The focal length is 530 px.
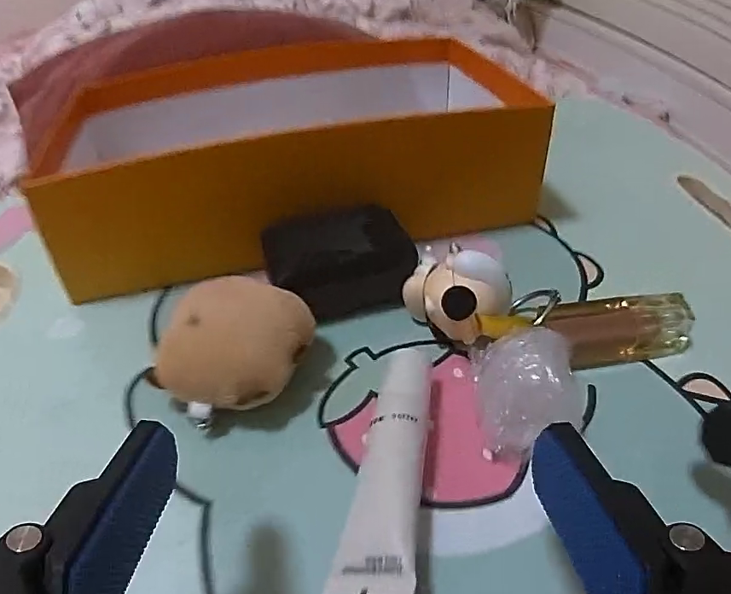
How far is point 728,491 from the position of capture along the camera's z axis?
14.2 cm

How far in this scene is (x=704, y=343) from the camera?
196 millimetres

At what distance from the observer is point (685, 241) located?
0.252 m

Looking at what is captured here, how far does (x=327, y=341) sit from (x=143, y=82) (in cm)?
19.8

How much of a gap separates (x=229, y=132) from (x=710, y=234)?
0.298 m

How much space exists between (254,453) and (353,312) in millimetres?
74

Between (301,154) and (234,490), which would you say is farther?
(301,154)

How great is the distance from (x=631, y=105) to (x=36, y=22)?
4.366ft

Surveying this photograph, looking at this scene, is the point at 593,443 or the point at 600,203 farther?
the point at 600,203

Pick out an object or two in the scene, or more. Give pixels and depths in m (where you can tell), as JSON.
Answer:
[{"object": "orange open box", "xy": [287, 179], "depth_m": 0.208}, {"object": "black case", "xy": [342, 260], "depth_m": 0.199}, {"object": "white tube", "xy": [389, 478], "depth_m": 0.141}, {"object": "tan plush", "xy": [231, 346], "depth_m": 0.164}, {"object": "clear plastic wad", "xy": [525, 393]}, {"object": "white figure keychain", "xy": [461, 294], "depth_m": 0.181}]

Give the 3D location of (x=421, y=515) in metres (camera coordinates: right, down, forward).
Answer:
(0.017, 0.066, 0.148)

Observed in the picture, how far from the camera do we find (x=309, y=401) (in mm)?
183

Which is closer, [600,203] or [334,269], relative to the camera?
[334,269]

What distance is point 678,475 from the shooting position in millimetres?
150

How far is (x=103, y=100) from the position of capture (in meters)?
0.271

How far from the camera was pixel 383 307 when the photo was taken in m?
0.218

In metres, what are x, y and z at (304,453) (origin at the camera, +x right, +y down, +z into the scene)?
(-0.020, 0.051, 0.166)

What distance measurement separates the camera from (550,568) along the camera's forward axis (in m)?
0.132
